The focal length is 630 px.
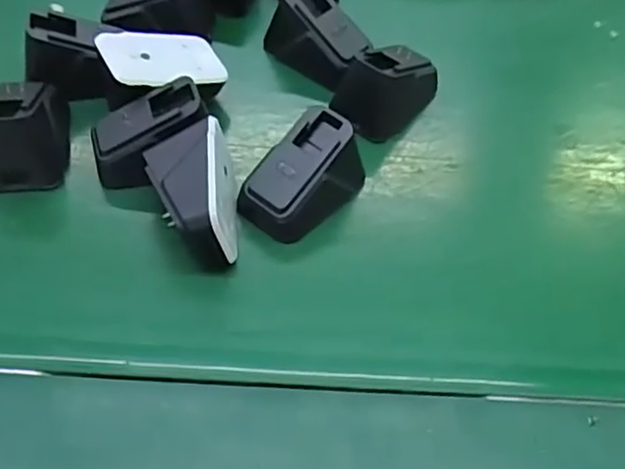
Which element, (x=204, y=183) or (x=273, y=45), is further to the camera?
(x=273, y=45)

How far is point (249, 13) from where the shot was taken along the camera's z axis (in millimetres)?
455

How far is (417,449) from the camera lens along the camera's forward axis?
0.267m

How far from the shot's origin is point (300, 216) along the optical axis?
12.79 inches

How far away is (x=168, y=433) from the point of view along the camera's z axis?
10.43 inches

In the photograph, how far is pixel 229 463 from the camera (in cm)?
25.8

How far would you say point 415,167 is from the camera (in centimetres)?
37.0

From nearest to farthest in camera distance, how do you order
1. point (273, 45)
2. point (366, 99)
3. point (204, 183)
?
point (204, 183), point (366, 99), point (273, 45)

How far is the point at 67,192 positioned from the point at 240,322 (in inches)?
4.64

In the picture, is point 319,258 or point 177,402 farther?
point 319,258

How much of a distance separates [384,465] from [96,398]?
127 millimetres

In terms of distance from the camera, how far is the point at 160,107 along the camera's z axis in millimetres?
337

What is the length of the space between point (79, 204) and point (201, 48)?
120 mm

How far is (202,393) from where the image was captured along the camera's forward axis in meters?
0.279

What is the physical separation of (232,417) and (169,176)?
0.384 feet

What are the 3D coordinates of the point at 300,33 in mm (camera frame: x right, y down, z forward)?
(-8, -126, 395)

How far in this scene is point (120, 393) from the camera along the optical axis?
276mm

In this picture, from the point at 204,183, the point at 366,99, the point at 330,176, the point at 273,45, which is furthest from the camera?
the point at 273,45

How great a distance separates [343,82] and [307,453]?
0.699 ft

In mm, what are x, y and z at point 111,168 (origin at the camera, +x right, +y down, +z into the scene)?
(-107, -35, 336)

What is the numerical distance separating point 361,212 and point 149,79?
0.451 ft

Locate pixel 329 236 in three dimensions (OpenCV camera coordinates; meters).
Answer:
(0.009, 0.001, 0.352)

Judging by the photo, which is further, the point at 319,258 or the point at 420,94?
the point at 420,94
